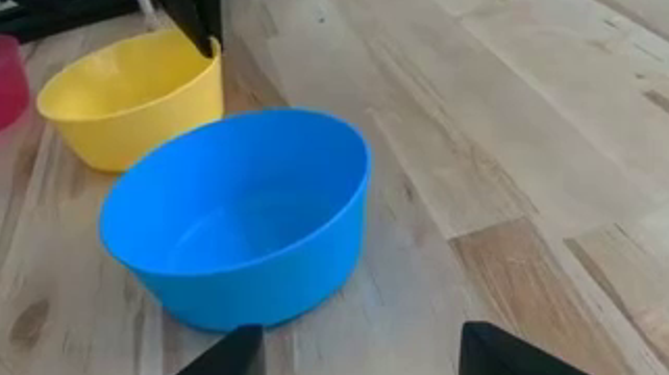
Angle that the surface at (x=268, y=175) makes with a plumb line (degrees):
20
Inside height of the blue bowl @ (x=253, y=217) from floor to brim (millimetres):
44
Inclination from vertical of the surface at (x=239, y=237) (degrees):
87
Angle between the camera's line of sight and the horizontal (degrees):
34
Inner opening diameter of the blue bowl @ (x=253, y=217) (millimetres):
114
